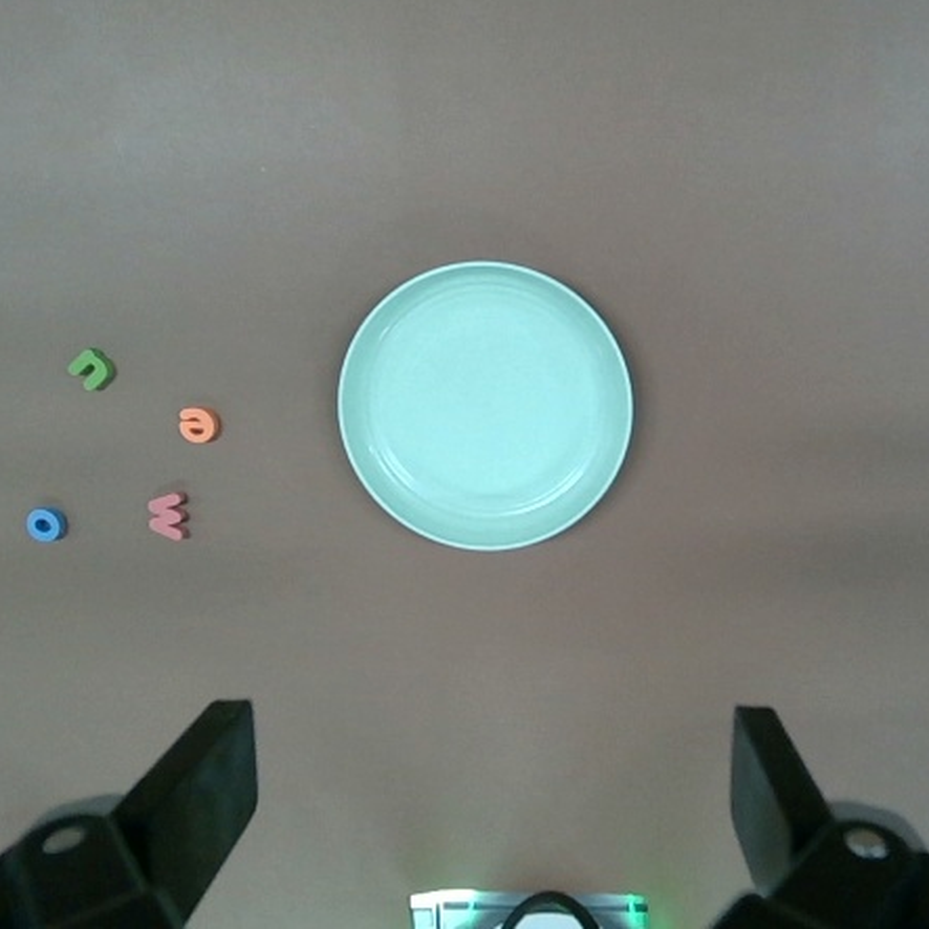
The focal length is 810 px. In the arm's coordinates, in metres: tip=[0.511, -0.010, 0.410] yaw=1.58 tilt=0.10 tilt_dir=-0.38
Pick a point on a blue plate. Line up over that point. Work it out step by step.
Blue plate: at (487, 395)
Where the gripper would land: (554, 394)
Error right in the picture: about -0.046 m
Error up in the picture: about -0.001 m
Picture right, in the arm's axes = (cos(yaw), sin(yaw)) = (cos(1.58), sin(1.58)) = (-0.009, 1.000)
Picture up, in the arm's axes = (-sin(yaw), cos(yaw)) = (-1.000, -0.009)
Move = error right * picture right + error up * picture up = -0.046 * (-0.009, 1.000) + (-0.001) * (-1.000, -0.009) = (0.001, -0.046) m
Target = tip + move = (0.511, -0.010) + (0.001, -0.046) = (0.512, -0.056) m
Length of the move = sqrt(0.001^2 + (-0.046)^2) = 0.046 m
Lined up to begin with (within 0.02 m)? 0.046 >= 0.02, so no
